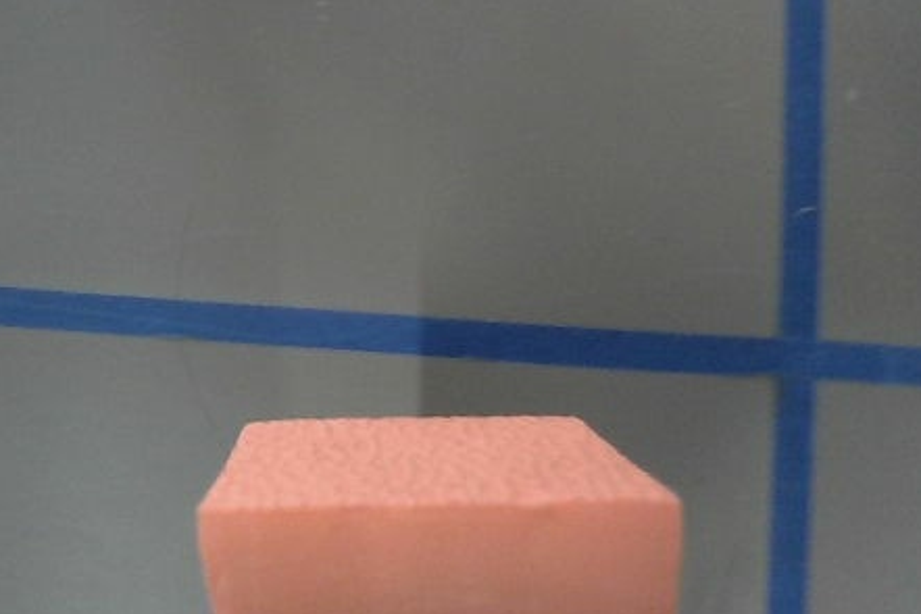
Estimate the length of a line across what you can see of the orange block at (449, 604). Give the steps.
Physical size ≈ 5.3 cm
Opposite edges: (213, 604), (674, 604)
Size in pixels = 674 - 213 = 461 px
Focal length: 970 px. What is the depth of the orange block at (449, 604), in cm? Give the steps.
Depth = focal length · physical size / size in pixels = 970 · 5.3 / 461 = 11.2 cm
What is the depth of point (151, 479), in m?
0.24
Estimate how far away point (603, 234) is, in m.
0.24
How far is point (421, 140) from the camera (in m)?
0.24
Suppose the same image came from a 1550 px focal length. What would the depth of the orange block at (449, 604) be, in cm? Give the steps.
Depth = focal length · physical size / size in pixels = 1550 · 5.3 / 461 = 17.8 cm
